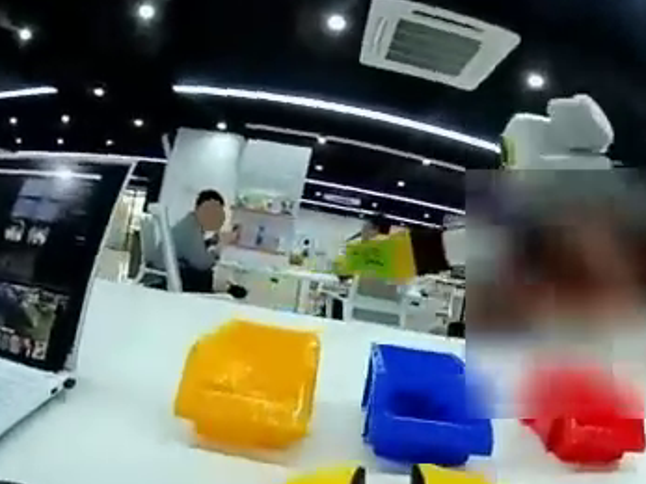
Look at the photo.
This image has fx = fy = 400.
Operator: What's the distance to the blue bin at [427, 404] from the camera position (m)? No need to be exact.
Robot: 0.4 m
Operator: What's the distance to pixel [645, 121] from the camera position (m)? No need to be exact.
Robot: 2.5 m
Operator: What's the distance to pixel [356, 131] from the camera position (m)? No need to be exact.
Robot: 4.9 m
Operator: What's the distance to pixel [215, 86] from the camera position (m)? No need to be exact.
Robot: 3.9 m
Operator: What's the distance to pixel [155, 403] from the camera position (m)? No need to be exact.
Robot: 0.3 m
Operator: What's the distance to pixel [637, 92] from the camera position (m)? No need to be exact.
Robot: 2.2 m
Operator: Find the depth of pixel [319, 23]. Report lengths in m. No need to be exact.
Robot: 2.7 m
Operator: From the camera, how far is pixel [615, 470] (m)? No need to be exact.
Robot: 0.3 m
